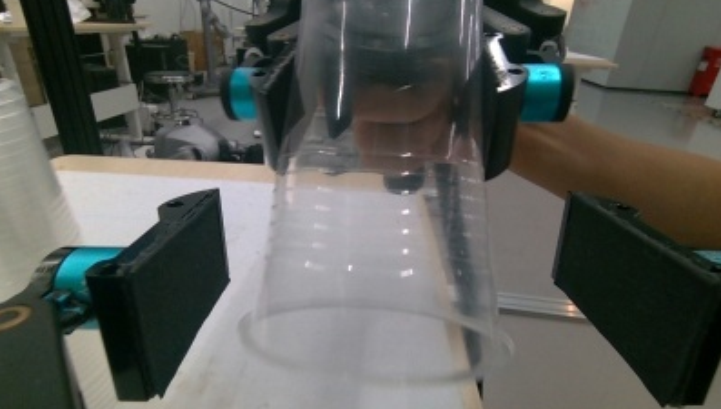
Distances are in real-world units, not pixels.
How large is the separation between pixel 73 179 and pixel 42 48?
37.11 inches

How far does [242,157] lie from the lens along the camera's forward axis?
2363mm

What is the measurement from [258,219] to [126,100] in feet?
8.37

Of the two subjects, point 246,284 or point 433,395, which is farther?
point 246,284

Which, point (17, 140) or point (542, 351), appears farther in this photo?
point (542, 351)

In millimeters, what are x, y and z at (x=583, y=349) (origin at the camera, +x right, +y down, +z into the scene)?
(604, 394, 1069)

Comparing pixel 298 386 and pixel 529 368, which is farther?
pixel 529 368

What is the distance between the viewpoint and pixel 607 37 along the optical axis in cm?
438.6

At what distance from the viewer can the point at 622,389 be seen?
95.8cm

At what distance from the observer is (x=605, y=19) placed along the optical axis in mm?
4326

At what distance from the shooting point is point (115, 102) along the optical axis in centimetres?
240.1

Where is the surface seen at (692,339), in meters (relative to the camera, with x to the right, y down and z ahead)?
(0.053, 0.021, 0.063)

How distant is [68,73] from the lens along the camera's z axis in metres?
1.20

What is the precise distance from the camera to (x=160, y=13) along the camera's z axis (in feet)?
11.72

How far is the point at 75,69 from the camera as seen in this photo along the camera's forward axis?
121.8 cm

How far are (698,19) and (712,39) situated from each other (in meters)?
0.29

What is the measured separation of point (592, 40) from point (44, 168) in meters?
5.38
